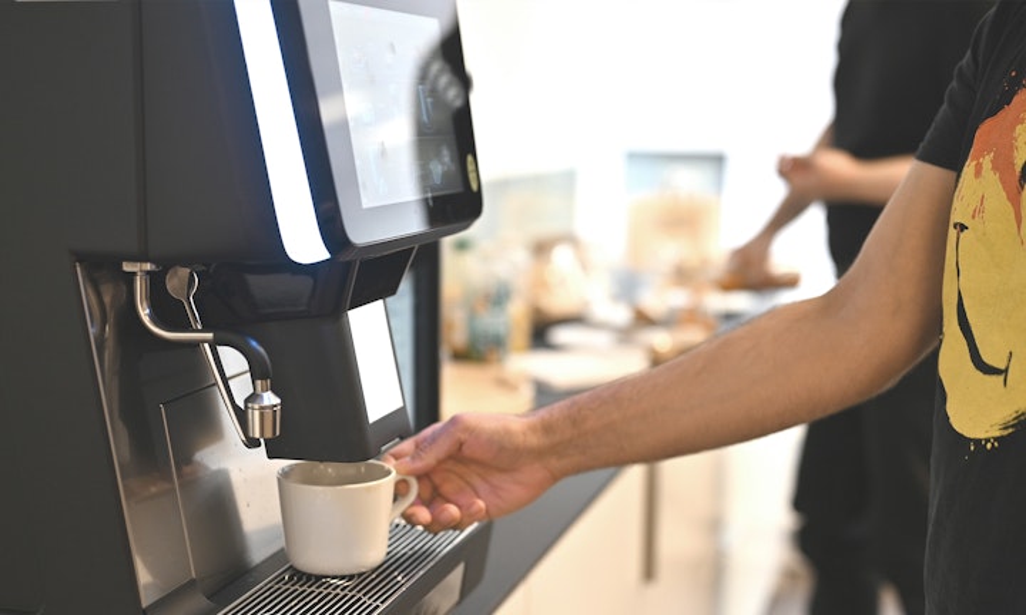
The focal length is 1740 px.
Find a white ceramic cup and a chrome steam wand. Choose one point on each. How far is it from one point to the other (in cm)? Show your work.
White ceramic cup: at (339, 514), depth ≈ 134.3 cm
Chrome steam wand: at (205, 340), depth ≈ 124.4 cm
Difference across the image ≈ 16.1 cm
Depth difference = 134.3 - 124.4 = 9.9 cm
Distance = sqrt(difference across the image^2 + depth difference^2) = sqrt(16.1^2 + 9.9^2) = 18.9 cm
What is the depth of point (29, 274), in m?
1.222
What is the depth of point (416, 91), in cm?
128.4
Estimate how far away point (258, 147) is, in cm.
116.8
